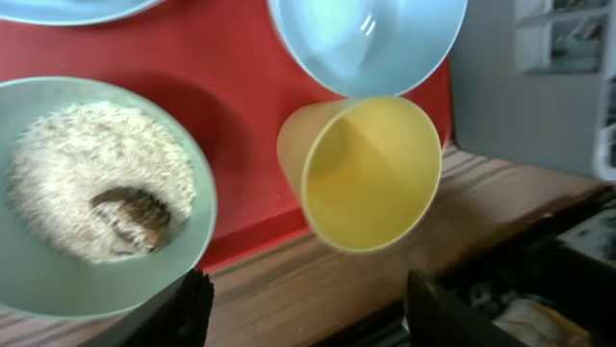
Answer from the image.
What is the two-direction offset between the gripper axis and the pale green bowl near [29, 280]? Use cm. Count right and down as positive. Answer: -14.9, 5.2
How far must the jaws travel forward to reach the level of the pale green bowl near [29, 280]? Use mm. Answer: 52
